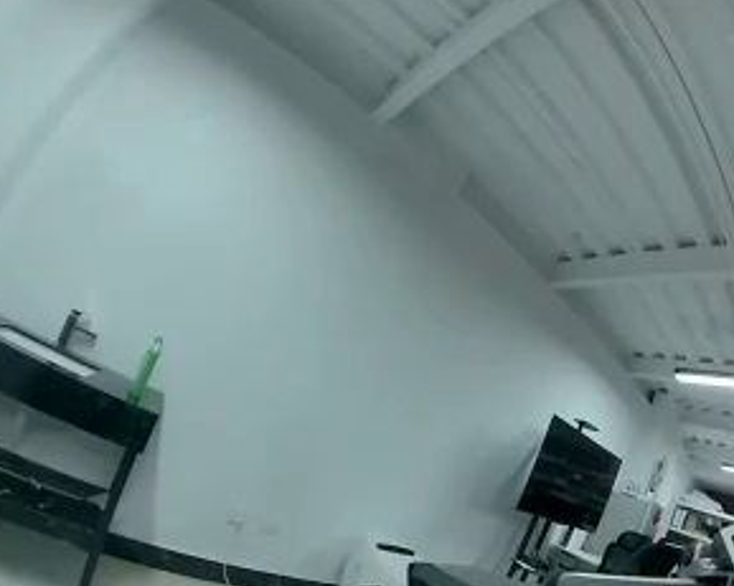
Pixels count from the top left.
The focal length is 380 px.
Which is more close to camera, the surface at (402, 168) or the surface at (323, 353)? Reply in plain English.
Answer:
That would be the surface at (323, 353).
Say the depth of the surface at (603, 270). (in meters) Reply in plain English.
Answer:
Somewhere near 2.47 m.
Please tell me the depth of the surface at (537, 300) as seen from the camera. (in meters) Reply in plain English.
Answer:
About 2.74 m from the camera.
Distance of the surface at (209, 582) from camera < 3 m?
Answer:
yes
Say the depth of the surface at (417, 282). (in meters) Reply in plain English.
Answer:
Roughly 2.25 m from the viewpoint.
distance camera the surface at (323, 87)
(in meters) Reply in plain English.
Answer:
It's 2.08 m away.
